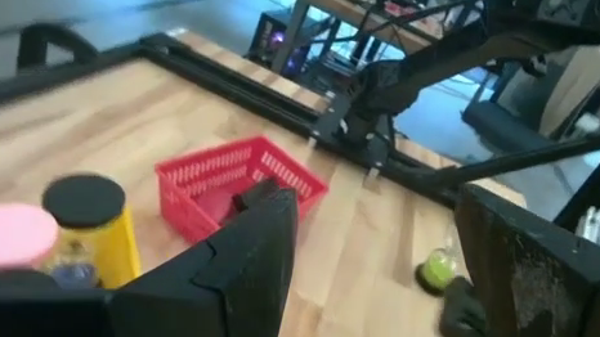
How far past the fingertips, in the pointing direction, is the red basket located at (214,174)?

0.320 metres

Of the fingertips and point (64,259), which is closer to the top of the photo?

The fingertips

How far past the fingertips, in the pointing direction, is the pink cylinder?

0.093 metres

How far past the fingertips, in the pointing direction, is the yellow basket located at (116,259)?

0.164 metres

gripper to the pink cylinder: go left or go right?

Left

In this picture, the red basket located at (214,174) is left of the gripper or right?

Left

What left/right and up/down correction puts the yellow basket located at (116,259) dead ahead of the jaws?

0.182 metres to the left, then 0.141 metres down

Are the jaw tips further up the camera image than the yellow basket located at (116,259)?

Yes

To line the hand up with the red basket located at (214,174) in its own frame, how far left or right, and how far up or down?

0.154 metres to the left, then 0.144 metres down

